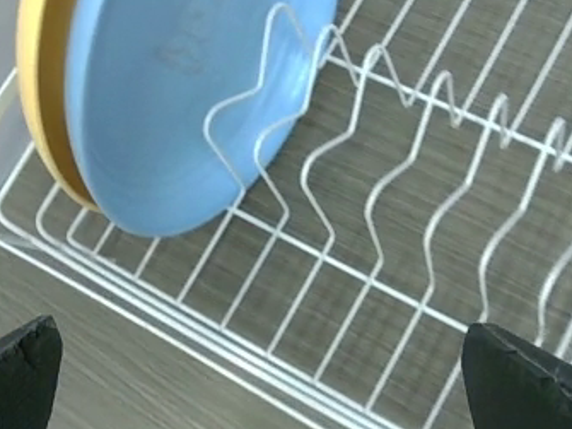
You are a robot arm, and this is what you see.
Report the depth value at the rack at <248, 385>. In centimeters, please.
37.1 cm
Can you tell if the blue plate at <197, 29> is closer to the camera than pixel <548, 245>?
yes
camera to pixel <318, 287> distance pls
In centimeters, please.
38.5 cm
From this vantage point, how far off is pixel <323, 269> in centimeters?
38.7 cm
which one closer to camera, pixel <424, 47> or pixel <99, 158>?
pixel <99, 158>
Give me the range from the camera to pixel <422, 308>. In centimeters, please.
36.9 cm
